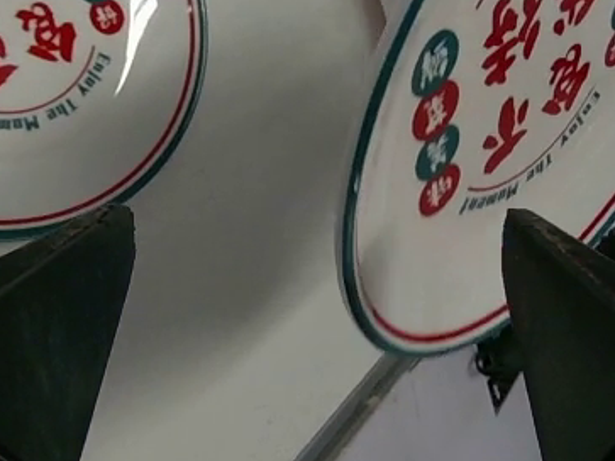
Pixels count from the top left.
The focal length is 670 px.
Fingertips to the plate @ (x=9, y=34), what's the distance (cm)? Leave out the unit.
20.2
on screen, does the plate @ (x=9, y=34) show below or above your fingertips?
above
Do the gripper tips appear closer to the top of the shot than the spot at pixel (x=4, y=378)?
yes
